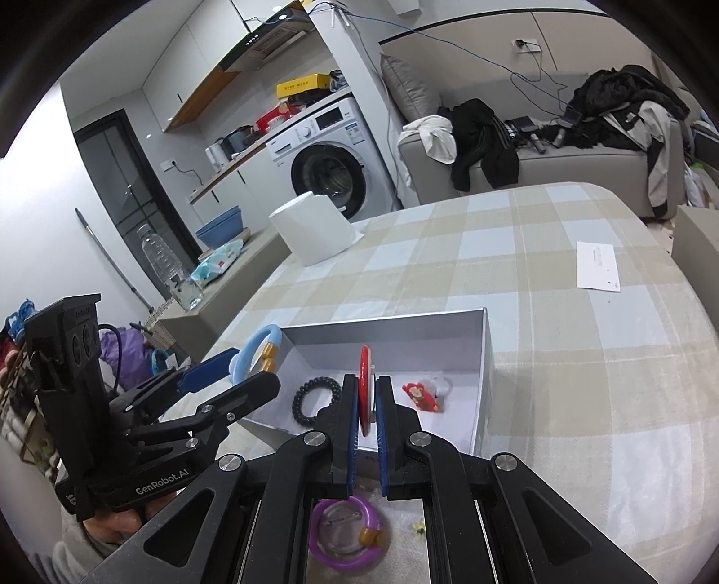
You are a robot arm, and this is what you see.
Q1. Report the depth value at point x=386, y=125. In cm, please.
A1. 112.5 cm

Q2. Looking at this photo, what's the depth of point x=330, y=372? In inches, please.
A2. 10.5 in

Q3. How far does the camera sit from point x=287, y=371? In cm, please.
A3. 25.1 cm

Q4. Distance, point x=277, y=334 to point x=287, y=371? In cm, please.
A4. 8.1 cm

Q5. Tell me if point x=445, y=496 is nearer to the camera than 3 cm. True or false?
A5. False

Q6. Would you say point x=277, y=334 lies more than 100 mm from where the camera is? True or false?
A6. True

